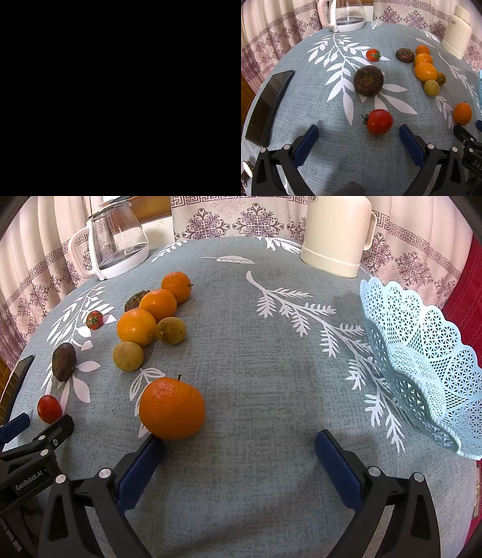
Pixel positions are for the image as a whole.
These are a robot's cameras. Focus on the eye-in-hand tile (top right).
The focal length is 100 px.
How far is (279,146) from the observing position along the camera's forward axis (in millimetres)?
86

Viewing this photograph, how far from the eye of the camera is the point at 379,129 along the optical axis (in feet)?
0.307

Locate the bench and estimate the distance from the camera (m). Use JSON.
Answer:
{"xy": [330, 150], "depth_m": 0.094}

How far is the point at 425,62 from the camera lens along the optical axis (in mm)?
137

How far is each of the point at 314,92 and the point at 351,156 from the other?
0.348ft

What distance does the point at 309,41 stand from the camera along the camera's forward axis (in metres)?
0.262

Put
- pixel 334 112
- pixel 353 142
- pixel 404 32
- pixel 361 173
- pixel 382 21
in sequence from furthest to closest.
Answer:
pixel 382 21 > pixel 404 32 > pixel 334 112 > pixel 353 142 > pixel 361 173

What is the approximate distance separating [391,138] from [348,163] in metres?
0.054

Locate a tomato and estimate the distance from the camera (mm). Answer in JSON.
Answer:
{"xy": [379, 122], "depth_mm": 92}

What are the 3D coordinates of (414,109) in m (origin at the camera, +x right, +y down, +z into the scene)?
(0.074, 0.016, 0.123)

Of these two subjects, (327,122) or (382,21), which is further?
(382,21)

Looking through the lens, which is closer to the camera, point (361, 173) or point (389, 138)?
point (361, 173)

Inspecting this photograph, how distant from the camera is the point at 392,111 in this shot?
123 mm

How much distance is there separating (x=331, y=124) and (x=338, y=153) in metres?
0.036

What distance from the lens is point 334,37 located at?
268 millimetres

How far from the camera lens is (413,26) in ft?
1.315

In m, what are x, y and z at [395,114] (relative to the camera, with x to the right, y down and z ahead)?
(0.043, 0.021, 0.120)

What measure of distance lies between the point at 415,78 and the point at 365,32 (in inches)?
9.64

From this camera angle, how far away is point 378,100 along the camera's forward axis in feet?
0.438
